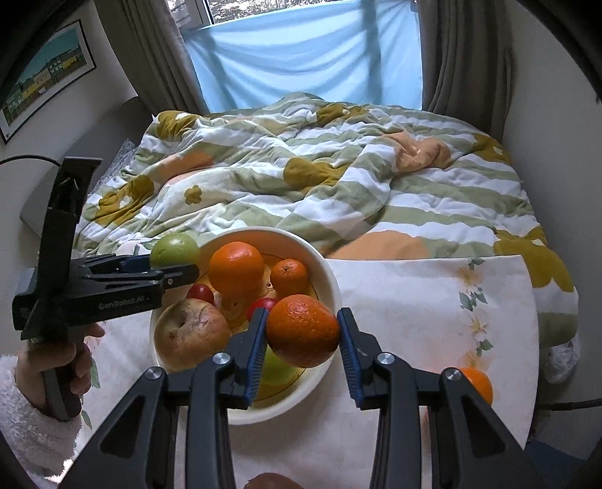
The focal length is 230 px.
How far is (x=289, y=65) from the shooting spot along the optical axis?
0.964 meters

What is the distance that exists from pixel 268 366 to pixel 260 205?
1.672 feet

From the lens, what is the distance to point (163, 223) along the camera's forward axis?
2.121 ft

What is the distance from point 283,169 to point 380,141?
11.96 inches

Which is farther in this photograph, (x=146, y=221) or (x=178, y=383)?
(x=146, y=221)

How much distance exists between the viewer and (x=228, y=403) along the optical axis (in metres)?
0.061

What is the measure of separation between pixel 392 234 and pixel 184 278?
38.6cm

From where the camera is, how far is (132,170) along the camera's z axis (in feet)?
2.661

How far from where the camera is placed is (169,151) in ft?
2.688

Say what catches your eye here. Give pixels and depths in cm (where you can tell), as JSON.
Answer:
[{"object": "yellowish apple", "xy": [190, 333], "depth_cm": 15.8}, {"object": "rumpled striped quilt", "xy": [301, 169], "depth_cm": 58.4}, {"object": "bowl", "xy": [327, 278], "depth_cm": 20.2}, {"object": "brown fruit", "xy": [269, 482]}, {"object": "white floral cloth", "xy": [433, 301], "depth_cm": 20.3}, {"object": "mandarin", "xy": [303, 331], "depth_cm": 9.5}]

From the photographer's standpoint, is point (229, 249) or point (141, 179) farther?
point (141, 179)

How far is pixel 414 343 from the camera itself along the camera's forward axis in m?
0.185

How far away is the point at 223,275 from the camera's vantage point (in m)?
0.211

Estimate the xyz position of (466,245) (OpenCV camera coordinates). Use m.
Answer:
(0.321, -0.022, 0.366)

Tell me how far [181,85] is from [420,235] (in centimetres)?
147.1

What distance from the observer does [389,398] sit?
5.5 centimetres

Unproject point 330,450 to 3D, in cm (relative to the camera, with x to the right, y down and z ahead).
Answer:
(2.5, 16.5, 14.5)

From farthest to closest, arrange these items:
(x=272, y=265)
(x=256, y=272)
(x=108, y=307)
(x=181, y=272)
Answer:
(x=272, y=265) → (x=256, y=272) → (x=181, y=272) → (x=108, y=307)
